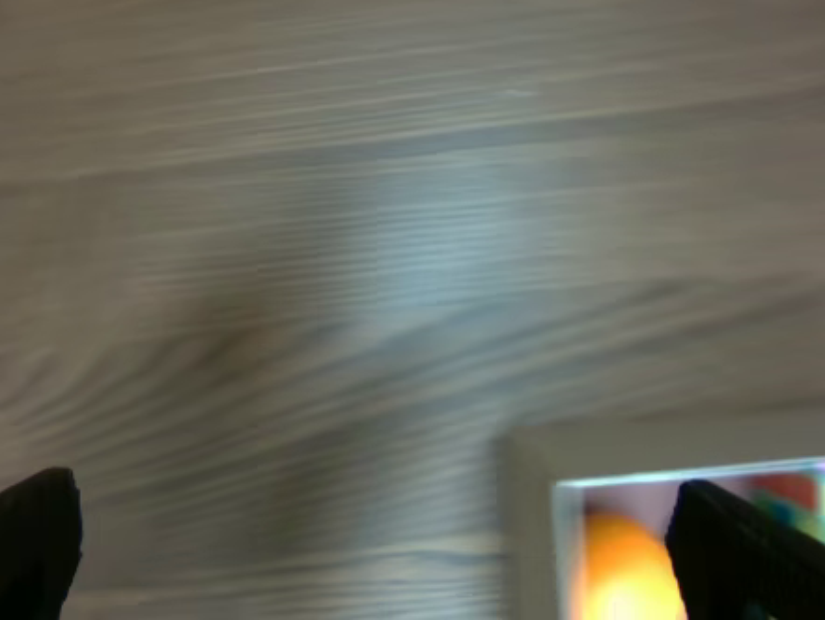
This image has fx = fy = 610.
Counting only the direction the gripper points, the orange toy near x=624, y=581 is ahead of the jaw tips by 10.8cm.
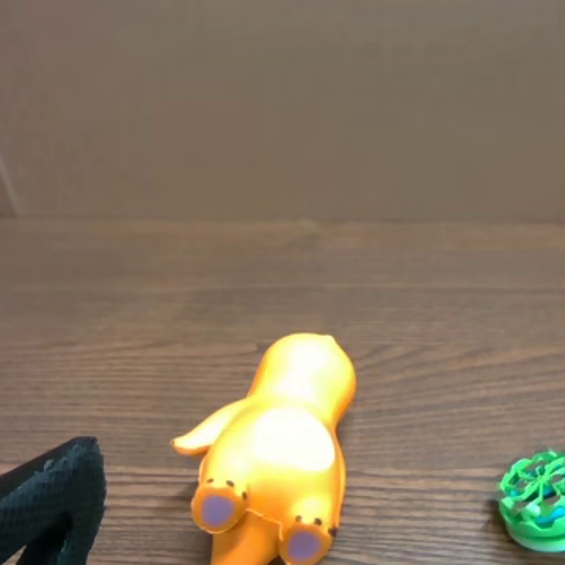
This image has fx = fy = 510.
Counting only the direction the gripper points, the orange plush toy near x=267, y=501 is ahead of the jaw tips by 7.8cm.
